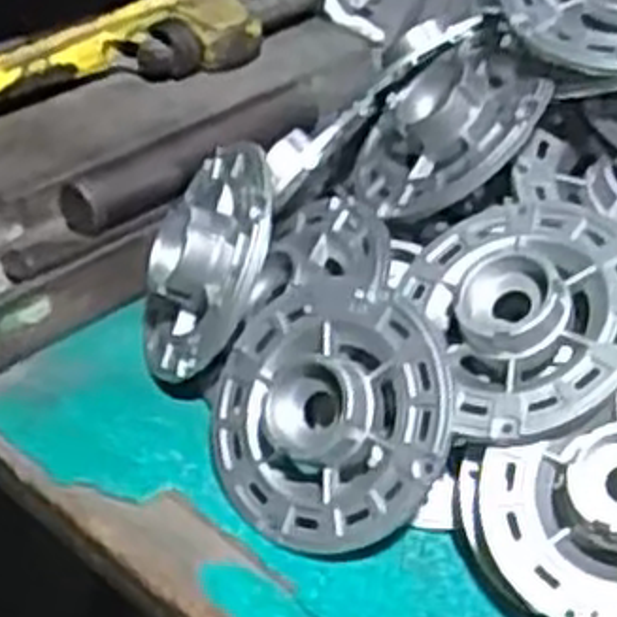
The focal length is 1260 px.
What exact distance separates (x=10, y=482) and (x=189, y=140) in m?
0.19

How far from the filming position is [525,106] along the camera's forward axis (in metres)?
0.54

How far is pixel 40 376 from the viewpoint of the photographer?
597 mm

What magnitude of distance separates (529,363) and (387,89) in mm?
186

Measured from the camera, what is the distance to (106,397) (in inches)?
23.21

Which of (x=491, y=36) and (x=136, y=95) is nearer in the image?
(x=491, y=36)

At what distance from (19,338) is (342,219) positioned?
0.531ft

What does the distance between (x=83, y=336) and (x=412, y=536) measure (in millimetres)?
197

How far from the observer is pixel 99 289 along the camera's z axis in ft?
2.03

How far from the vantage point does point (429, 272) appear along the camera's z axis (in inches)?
20.92

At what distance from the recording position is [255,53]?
708 millimetres

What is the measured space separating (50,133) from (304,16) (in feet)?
0.58

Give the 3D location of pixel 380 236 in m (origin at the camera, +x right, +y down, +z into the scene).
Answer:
(0.032, -0.032, 0.564)

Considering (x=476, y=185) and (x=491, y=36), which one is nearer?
(x=476, y=185)

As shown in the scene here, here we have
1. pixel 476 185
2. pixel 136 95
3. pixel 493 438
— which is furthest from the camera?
pixel 136 95

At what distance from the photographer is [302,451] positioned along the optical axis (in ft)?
1.65

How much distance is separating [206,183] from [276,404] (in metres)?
0.15

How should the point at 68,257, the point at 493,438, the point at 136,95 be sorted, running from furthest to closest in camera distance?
the point at 136,95 > the point at 68,257 > the point at 493,438

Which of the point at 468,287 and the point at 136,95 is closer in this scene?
the point at 468,287

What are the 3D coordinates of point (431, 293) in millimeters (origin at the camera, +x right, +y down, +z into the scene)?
(52, -6, 528)

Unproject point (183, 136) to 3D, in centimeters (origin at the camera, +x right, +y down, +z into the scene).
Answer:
(-6.0, -8.3, 64.0)

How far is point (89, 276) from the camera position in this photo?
2.001ft

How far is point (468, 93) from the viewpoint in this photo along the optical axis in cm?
56.3
